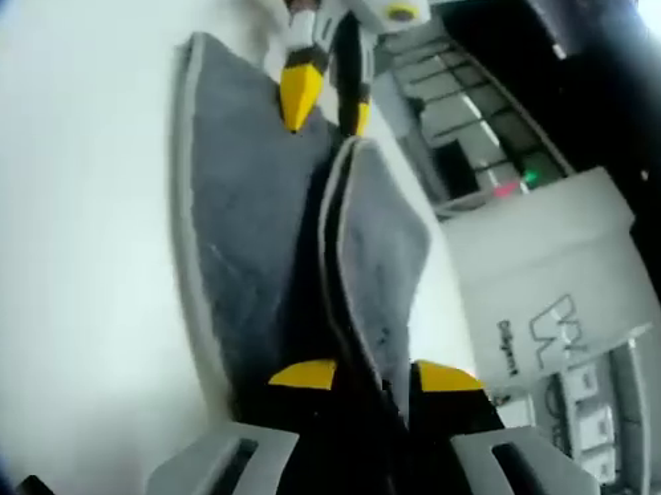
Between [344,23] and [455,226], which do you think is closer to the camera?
[344,23]

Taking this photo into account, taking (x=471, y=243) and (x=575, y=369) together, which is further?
(x=471, y=243)

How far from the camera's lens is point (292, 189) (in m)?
0.18

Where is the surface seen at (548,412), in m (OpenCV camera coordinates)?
(1.768, 1.463, 1.542)

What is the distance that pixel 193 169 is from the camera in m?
0.12

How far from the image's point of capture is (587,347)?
5.153ft

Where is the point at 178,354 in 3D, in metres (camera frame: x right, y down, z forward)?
(-0.057, 0.040, 0.088)

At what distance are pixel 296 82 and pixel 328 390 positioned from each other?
0.629 feet

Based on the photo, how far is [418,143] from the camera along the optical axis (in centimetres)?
208.9

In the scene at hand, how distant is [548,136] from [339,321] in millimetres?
4309

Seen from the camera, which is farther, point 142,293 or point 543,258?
point 543,258

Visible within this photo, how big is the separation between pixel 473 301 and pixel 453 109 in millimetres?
3460

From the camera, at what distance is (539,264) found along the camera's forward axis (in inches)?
81.58

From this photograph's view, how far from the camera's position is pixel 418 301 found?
0.38 meters

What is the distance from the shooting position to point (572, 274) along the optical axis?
6.178 feet

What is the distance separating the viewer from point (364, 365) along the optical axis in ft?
0.35

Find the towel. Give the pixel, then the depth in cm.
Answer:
(244, 234), 13.3 cm

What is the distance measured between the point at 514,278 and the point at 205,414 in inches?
109.35
